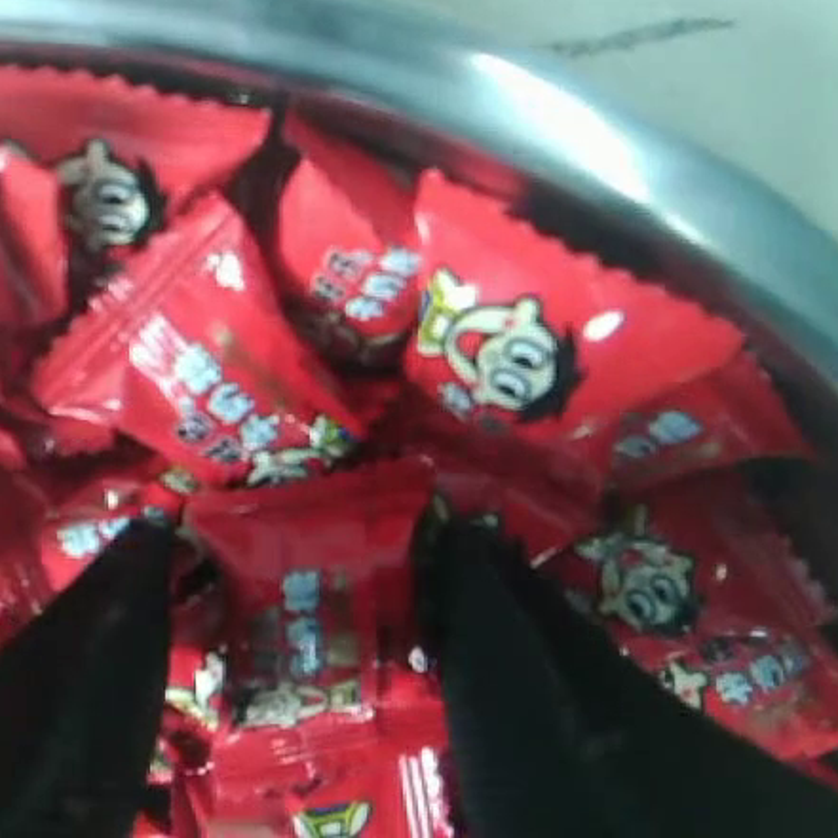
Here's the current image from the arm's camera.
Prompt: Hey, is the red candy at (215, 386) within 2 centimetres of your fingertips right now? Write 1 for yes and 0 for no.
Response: 0

